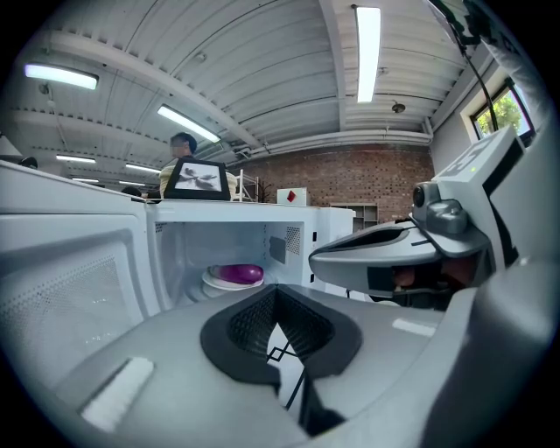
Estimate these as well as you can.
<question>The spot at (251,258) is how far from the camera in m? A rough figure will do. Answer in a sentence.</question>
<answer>The camera sees the spot at (251,258) at a depth of 0.49 m.</answer>
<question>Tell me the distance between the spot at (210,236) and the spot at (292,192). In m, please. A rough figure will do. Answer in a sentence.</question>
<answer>The spot at (210,236) and the spot at (292,192) are 1.96 m apart.</answer>
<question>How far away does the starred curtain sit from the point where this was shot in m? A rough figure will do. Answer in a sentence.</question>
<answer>I don't see any starred curtain in this image.</answer>
